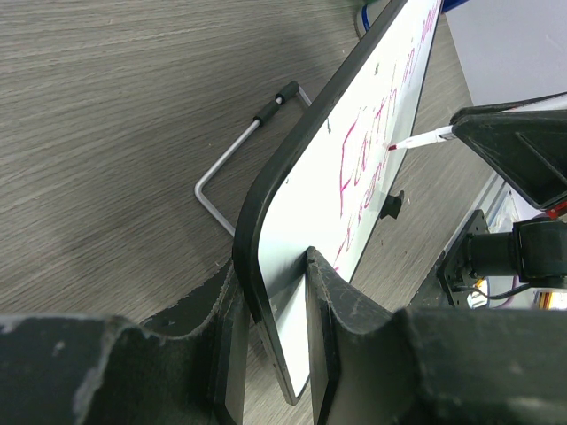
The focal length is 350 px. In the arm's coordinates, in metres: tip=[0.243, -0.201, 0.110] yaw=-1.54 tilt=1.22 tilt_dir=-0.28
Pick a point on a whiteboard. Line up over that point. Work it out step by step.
Whiteboard: pixel (317, 195)
Going straight down, the gripper lands at: (178, 269)
Gap right in the picture ≈ 0.000 m
Gap up in the picture ≈ 0.022 m
Picture right, in the arm's axes = (cos(yaw), sin(yaw)) = (cos(-1.54), sin(-1.54)) = (0.031, -1.000)
Picture up, in the arm's axes = (-sin(yaw), cos(yaw)) = (1.000, 0.031)
Move = gap right · picture right + gap up · picture up = 0.000 · (0.031, -1.000) + 0.022 · (1.000, 0.031) = (0.022, 0.001) m
New position = tip + move = (0.243, -0.201) + (0.022, 0.001) = (0.265, -0.200) m
Length of the move = √(0.022² + 0.001²) = 0.022 m
Already lined up (within 0.02 m)? 0.022 ≥ 0.02, so no
